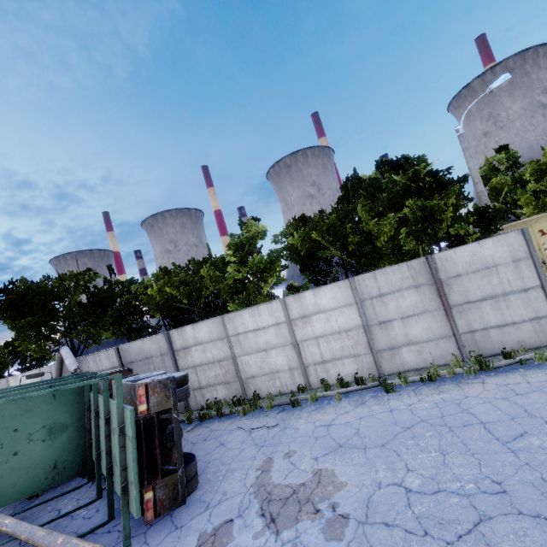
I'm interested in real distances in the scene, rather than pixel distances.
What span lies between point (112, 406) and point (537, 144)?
99510 mm

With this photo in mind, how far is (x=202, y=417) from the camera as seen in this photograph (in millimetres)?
10758

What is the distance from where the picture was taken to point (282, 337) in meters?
10.9

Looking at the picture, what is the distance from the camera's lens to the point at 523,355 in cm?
846

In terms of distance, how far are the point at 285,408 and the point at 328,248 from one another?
7885 millimetres

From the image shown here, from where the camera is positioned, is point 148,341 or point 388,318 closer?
point 388,318

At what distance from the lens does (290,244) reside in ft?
47.2

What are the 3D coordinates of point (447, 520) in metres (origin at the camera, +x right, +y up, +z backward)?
(2.64, -3.76, -4.16)

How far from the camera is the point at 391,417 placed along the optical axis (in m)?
7.27

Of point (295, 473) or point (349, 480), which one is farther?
point (295, 473)

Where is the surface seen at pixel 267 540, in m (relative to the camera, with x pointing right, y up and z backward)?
(-0.11, -4.62, -4.73)

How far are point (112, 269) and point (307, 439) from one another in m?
18.5

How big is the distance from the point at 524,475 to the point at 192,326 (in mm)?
10888

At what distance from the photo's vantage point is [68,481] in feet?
29.2

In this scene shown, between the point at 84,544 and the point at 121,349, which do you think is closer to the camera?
the point at 84,544

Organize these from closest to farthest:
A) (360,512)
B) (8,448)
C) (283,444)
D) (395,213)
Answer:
(360,512)
(283,444)
(8,448)
(395,213)

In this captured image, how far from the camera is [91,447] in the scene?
8.73 metres

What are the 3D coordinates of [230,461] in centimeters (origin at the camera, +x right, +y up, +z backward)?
(-117, -512, -744)

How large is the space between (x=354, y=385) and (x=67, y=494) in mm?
9646

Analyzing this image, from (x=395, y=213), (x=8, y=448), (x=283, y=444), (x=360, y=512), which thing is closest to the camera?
(x=360, y=512)

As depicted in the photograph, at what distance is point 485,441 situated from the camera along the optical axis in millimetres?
5480

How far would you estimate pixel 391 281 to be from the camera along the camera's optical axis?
9.98m

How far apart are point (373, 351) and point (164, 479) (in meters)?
7.40
